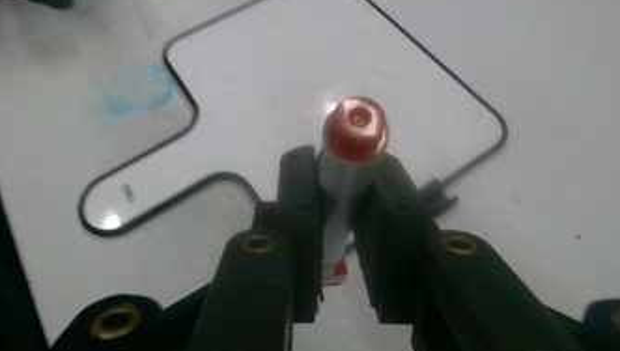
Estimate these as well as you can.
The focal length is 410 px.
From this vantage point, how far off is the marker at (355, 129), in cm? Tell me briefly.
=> The distance from the camera to the marker at (355, 129) is 7.9 cm.
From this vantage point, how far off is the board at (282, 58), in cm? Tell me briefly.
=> The distance from the camera to the board at (282, 58) is 28.9 cm.
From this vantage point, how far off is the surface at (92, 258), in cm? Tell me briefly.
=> The distance from the camera to the surface at (92, 258) is 22.8 cm.
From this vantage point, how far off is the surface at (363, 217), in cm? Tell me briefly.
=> The distance from the camera to the surface at (363, 217) is 9.3 cm.
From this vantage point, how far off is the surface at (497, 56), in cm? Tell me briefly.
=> The distance from the camera to the surface at (497, 56) is 29.0 cm.
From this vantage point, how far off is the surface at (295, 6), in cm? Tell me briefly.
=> The distance from the camera to the surface at (295, 6) is 31.5 cm.
